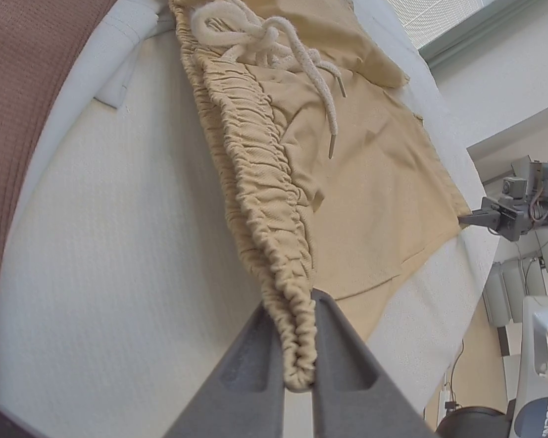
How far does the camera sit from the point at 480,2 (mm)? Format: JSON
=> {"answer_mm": 1076}
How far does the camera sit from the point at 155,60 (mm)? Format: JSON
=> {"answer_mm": 126}
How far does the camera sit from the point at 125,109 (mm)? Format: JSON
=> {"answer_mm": 111}
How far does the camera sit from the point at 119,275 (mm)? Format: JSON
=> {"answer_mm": 96}
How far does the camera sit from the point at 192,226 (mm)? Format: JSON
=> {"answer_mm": 122}
